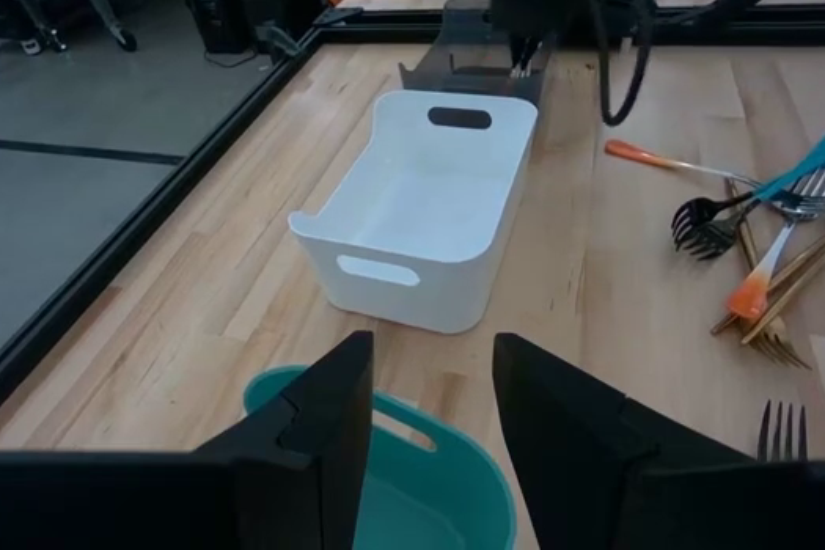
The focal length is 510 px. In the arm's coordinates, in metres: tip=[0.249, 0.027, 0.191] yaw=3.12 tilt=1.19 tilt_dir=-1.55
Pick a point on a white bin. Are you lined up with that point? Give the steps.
White bin: pixel (423, 205)
Where the gripper would land if lowered straight down: below the picture
Error right in the picture ≈ -0.004 m
Error up in the picture ≈ 0.314 m
Picture right, in the arm's axes = (cos(yaw), sin(yaw)) = (cos(3.12), sin(3.12)) = (-1.000, 0.022)
Picture up, in the arm's axes = (-sin(yaw), cos(yaw)) = (-0.022, -1.000)
Move = error right × picture right + error up × picture up = -0.004 × (-1.000, 0.022) + 0.314 × (-0.022, -1.000) = (-0.003, -0.314) m
Goal = tip + move = (0.249, 0.027) + (-0.003, -0.314) = (0.246, -0.287) m
Length of the move = √((-0.003)² + (-0.314)²) = 0.314 m
Lined up (within 0.02 m)? 0.314 ≥ 0.02, so no
